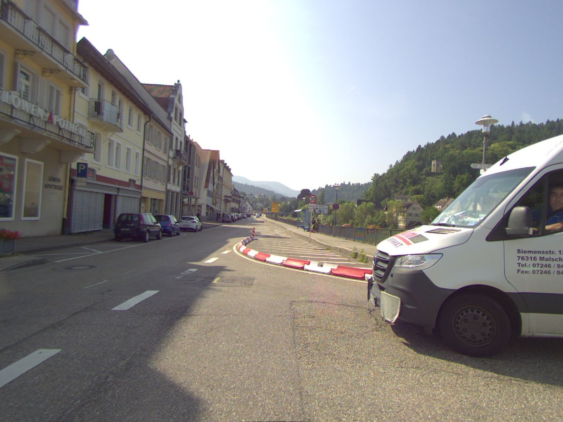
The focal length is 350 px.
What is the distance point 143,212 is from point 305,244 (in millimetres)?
17826

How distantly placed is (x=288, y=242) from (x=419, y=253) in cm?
1696

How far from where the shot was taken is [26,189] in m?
14.8

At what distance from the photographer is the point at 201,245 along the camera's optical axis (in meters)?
17.1

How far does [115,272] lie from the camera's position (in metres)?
8.41

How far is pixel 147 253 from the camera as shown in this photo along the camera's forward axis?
13.0 meters

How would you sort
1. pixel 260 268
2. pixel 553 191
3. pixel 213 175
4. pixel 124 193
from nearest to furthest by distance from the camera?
pixel 553 191 → pixel 260 268 → pixel 124 193 → pixel 213 175

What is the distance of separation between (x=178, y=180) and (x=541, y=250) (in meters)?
42.5

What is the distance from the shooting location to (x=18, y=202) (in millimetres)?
14326

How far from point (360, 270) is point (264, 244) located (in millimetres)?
10251

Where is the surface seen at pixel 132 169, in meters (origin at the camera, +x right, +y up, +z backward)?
(-11.97, 3.18, -27.72)

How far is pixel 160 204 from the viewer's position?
36.0 m

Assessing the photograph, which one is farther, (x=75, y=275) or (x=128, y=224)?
(x=128, y=224)

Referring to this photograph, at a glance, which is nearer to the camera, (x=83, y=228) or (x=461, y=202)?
(x=461, y=202)

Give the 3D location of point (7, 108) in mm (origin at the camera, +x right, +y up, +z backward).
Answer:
(-9158, 3281, -11528)

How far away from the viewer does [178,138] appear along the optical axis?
42346 mm

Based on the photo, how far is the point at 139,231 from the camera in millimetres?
18118

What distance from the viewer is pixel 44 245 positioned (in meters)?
13.0

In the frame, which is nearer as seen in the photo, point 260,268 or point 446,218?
point 446,218

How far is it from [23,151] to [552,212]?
672 inches

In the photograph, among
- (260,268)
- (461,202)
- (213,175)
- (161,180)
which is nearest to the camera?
(461,202)

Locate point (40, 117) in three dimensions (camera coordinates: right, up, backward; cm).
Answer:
(-905, 338, -1300)

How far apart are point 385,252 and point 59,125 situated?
48.4 ft
